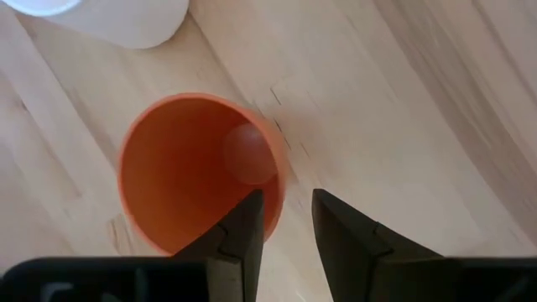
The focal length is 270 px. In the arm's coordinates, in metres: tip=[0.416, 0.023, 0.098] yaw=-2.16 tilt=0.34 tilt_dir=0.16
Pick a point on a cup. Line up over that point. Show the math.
Cup: at (183, 176)
Spot straight below the gripper: (312, 161)
Offset right in the image ≈ -0.073 m
Offset up in the image ≈ -0.003 m
Image right, in the arm's axes = (cos(yaw), sin(yaw)) = (cos(-2.16), sin(-2.16)) = (-0.556, -0.831)
Image up, in the arm's axes = (-sin(yaw), cos(yaw)) = (0.831, -0.556)
Move = offset right × image right + offset up × image up = -0.073 × (-0.556, -0.831) + (-0.003) × (0.831, -0.556) = (0.038, 0.062) m
Target = tip + move = (0.416, 0.023) + (0.038, 0.062) = (0.454, 0.085) m
Length of the move = √(0.038² + 0.062²) = 0.073 m
Lined up before moving (within 0.02 m)? 0.073 ≥ 0.02, so no
